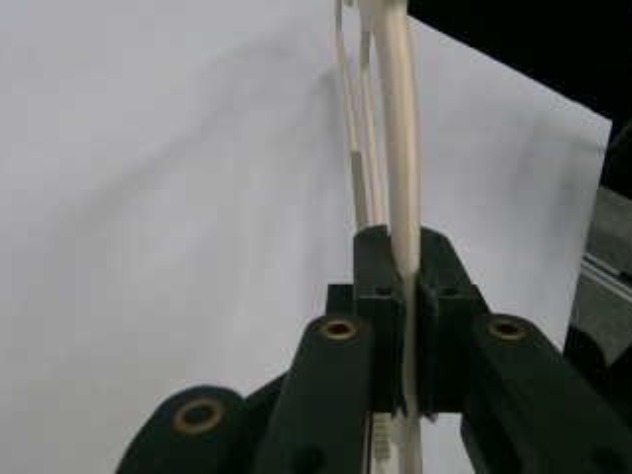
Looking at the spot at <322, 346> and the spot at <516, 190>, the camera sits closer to the spot at <322, 346>.
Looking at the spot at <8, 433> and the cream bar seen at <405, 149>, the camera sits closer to the cream bar seen at <405, 149>.
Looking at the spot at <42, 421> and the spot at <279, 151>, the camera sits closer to the spot at <42, 421>.
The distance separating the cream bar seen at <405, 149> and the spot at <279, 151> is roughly 184 mm.
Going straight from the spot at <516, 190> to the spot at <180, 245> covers 220 mm.
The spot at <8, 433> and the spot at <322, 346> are 146 mm apart.
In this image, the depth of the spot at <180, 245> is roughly 211 mm.
